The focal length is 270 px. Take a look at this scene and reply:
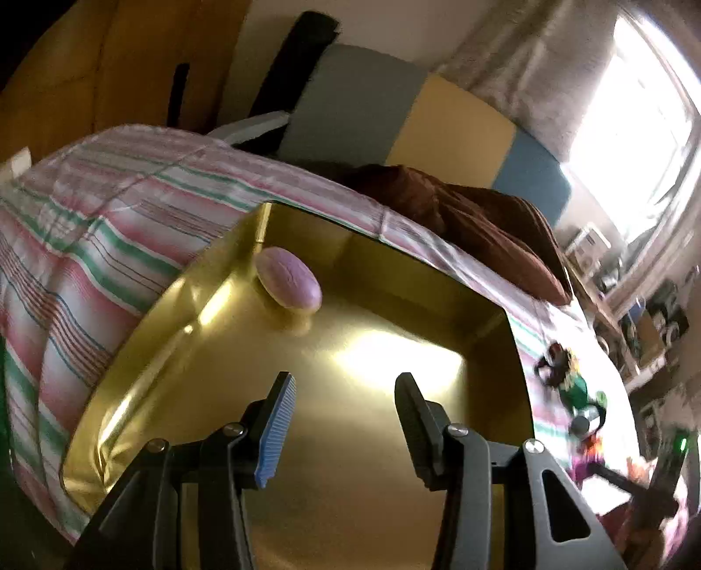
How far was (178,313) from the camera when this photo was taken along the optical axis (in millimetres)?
156

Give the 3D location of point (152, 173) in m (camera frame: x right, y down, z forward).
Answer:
(-0.287, -0.195, 0.289)

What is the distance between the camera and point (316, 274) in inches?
10.27

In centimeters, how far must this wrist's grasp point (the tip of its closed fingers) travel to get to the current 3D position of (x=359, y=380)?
7.9

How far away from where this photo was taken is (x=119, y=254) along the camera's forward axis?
0.639 ft

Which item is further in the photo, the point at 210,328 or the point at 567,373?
the point at 567,373

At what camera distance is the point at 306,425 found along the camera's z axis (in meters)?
0.167

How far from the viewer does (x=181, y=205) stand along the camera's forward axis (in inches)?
10.50

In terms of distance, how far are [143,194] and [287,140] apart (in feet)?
2.381

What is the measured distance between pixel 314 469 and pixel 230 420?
6.2cm

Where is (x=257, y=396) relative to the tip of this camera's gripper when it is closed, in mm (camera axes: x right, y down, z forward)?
(-58, 27, 37)

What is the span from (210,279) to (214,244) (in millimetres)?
28

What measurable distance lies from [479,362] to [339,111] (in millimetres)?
887

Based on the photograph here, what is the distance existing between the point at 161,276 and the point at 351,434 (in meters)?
0.208

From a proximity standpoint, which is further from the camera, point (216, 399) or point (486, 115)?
point (486, 115)

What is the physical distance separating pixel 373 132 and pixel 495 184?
1.579ft

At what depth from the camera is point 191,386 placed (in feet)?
0.503

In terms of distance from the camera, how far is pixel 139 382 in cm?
12.5

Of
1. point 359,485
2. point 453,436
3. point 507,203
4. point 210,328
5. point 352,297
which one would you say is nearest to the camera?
point 453,436

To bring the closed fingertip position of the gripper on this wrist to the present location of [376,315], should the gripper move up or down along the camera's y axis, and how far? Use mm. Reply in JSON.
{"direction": "up", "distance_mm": 25}

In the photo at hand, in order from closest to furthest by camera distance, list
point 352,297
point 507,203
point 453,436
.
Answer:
point 453,436, point 352,297, point 507,203

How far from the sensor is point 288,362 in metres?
0.193

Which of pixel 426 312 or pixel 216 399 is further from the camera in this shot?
pixel 426 312

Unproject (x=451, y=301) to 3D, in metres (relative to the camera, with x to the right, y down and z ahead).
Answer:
(0.112, -0.004, 0.268)

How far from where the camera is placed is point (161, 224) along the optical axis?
238 millimetres

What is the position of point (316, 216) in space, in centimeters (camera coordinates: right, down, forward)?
(-2.7, -8.3, 24.2)

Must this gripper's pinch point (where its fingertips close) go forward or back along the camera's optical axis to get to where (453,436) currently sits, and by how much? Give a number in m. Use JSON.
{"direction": "back", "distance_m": 0.062}
